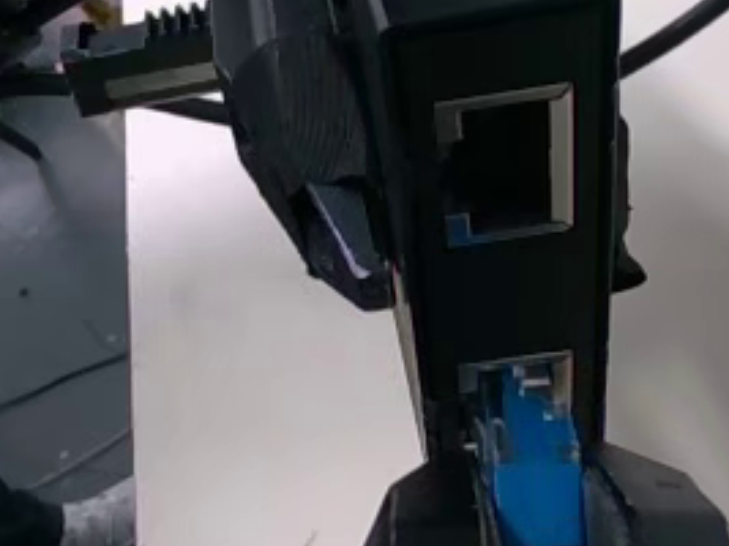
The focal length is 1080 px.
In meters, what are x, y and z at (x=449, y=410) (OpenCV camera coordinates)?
(0.008, 0.013, 0.101)

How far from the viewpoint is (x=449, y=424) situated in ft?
0.333

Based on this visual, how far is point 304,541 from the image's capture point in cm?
24.3

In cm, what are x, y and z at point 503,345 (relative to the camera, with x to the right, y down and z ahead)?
(1.3, 0.7, 9.8)

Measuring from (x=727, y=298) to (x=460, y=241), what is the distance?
167 mm

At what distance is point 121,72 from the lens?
0.160 metres

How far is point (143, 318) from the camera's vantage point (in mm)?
328

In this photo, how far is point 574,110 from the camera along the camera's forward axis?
0.087 meters

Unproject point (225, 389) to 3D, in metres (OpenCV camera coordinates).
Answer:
(-0.037, 0.032, 0.291)

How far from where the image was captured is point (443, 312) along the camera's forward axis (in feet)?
0.313

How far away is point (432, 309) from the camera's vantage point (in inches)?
3.75

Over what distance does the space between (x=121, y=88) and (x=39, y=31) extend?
10.5 cm

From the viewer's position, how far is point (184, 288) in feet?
1.085

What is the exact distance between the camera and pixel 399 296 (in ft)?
0.331
